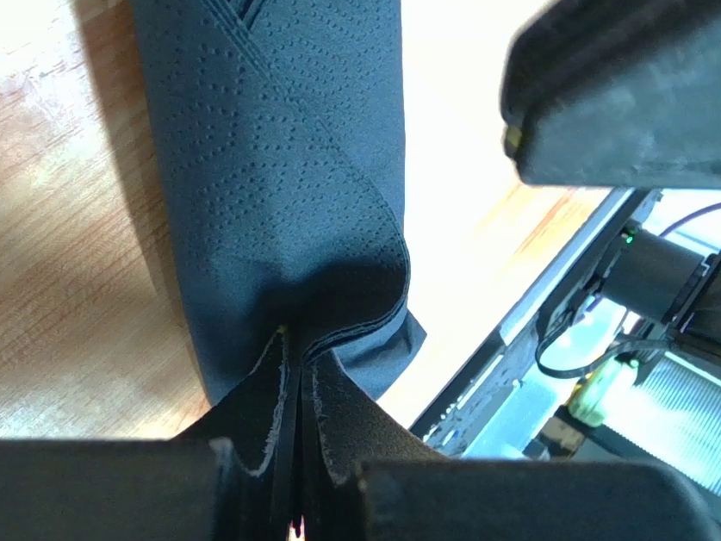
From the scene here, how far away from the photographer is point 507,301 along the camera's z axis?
1.144 feet

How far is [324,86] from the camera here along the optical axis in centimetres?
10.9

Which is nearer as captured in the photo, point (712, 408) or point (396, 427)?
point (396, 427)

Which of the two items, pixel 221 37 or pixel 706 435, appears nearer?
pixel 221 37

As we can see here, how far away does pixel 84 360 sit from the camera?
4.11 inches

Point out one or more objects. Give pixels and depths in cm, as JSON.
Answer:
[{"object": "napkin", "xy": [288, 145], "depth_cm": 10.2}]

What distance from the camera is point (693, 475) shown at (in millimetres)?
4070

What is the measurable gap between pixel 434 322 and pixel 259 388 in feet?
0.56

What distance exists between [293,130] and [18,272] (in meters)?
0.05

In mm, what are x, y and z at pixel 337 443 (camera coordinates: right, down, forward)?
(-3, 23, 74)

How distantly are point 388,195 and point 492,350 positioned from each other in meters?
0.27

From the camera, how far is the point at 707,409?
172.85 inches

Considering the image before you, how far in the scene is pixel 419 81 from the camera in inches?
5.83

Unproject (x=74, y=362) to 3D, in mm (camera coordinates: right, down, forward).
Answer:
(-55, 18, 103)

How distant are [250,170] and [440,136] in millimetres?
88

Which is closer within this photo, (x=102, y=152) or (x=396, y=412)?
(x=102, y=152)

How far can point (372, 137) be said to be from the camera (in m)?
0.12

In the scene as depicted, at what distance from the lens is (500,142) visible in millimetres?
212
